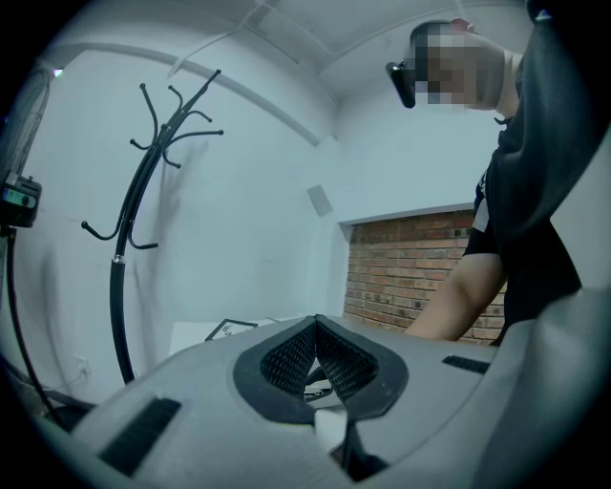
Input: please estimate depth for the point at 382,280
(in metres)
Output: approx. 0.852 m
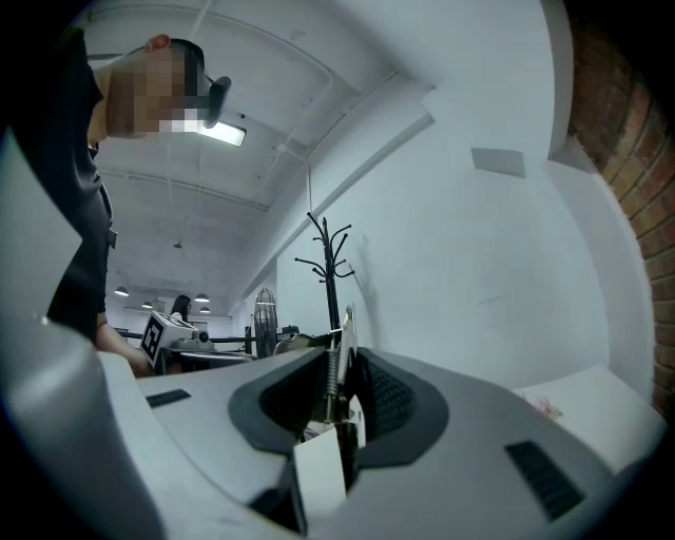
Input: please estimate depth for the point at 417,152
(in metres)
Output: approx. 0.772 m
